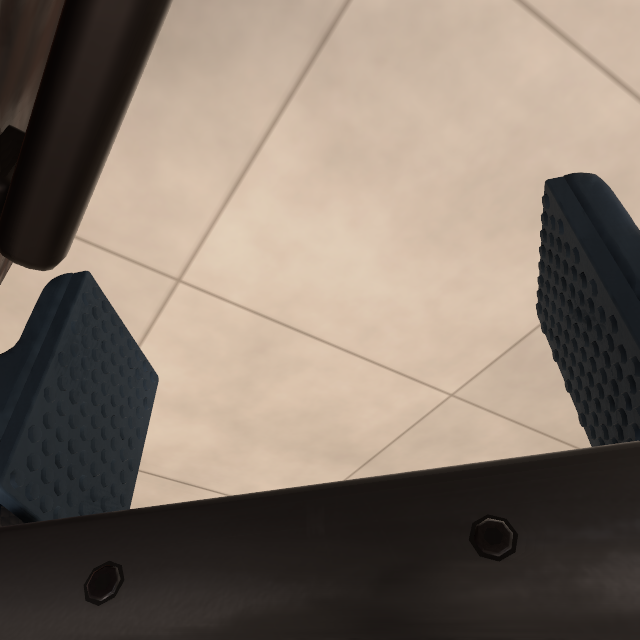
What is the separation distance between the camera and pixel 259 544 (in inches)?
2.54

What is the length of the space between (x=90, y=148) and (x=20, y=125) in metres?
0.058

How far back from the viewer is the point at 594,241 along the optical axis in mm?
96

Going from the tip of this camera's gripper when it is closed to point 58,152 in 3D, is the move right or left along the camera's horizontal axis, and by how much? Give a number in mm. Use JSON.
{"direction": "left", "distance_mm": 50}

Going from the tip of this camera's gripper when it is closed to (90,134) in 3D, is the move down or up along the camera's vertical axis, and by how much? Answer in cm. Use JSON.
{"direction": "up", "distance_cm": 2.8}

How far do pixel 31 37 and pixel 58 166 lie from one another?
0.034 m

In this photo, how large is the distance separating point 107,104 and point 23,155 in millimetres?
22

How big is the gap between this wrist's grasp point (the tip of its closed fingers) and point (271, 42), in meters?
0.334

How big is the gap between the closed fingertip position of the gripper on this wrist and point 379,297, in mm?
451

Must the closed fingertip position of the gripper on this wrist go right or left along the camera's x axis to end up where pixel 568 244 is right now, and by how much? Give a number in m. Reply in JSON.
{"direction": "right", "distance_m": 0.044}

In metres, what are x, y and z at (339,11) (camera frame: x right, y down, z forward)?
(0.013, -0.209, 0.392)

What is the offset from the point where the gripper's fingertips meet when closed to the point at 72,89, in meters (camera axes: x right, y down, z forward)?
(-0.044, -0.034, -0.031)

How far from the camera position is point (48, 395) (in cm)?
10.2

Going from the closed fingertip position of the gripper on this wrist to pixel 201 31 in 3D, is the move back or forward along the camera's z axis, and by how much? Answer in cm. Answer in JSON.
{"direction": "forward", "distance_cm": 26.8}

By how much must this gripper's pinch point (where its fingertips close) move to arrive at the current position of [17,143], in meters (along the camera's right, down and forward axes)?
(-0.071, -0.035, 0.003)

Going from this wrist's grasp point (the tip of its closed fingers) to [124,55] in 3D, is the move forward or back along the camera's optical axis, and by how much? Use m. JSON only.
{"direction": "back", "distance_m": 0.034}

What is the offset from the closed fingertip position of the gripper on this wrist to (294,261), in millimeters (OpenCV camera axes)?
(-25, -49, 412)

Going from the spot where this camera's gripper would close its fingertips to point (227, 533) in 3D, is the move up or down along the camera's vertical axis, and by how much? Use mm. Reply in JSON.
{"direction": "down", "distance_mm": 31}

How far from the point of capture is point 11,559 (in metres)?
0.070

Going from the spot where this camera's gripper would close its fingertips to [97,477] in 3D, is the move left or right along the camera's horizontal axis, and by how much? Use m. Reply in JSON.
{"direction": "left", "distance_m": 0.045}
